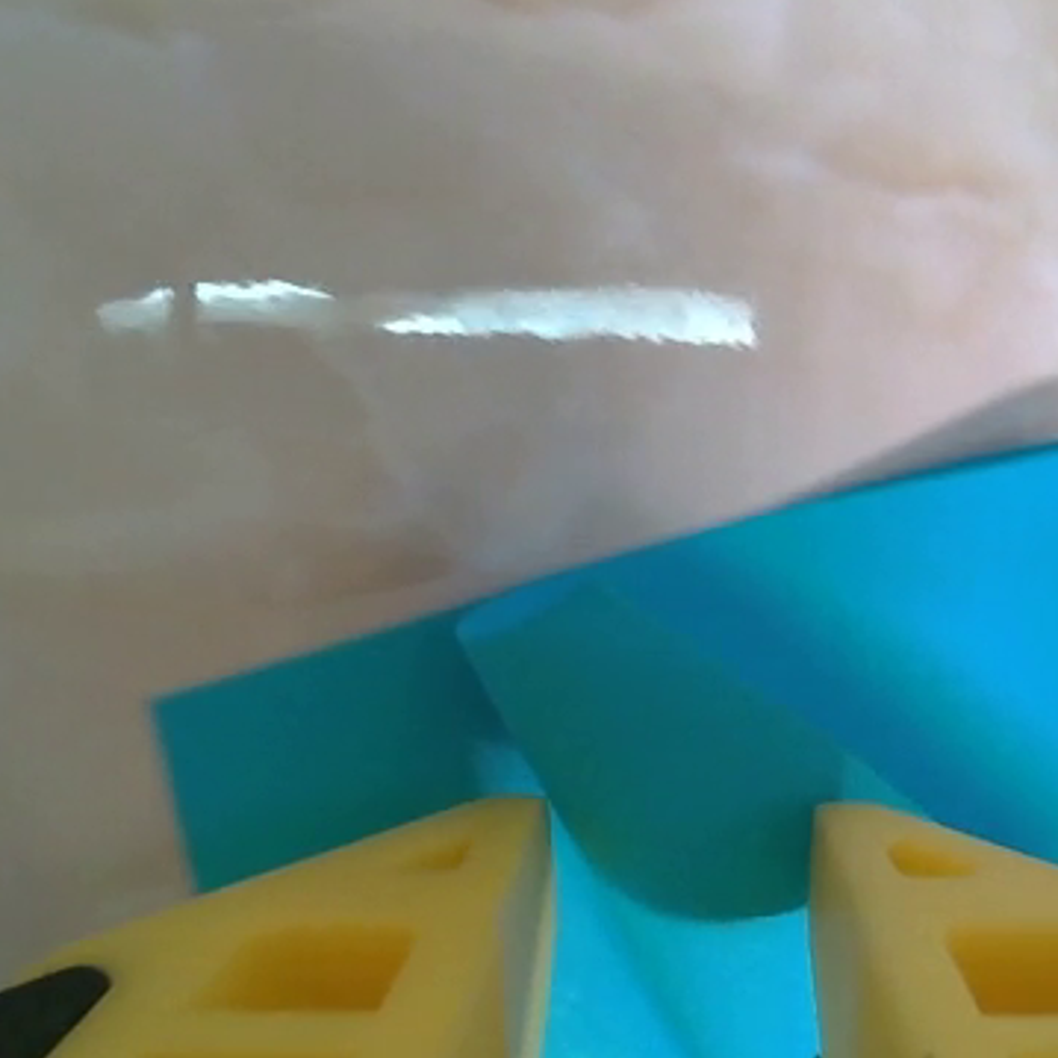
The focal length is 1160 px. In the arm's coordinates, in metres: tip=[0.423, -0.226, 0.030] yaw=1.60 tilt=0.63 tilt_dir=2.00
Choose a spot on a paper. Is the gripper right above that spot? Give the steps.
Paper: pixel (929, 599)
Spot straight below the gripper: (683, 854)
Gap right in the image ≈ 0.034 m
Gap up in the image ≈ 0.013 m
Image right, in the arm's axes = (cos(yaw), sin(yaw)) = (cos(1.60), sin(1.60)) = (-0.029, 1.000)
Image up, in the arm's axes = (-sin(yaw), cos(yaw)) = (-1.000, -0.029)
Move = gap right · image right + gap up · image up = 0.034 · (-0.029, 1.000) + 0.013 · (-1.000, -0.029) = (-0.014, 0.034) m
Goal = tip + move = (0.423, -0.226) + (-0.014, 0.034) = (0.409, -0.192) m
Length of the move = √((-0.014)² + 0.034²) = 0.037 m
Lined up (within 0.02 m)? 0.037 ≥ 0.02, so no
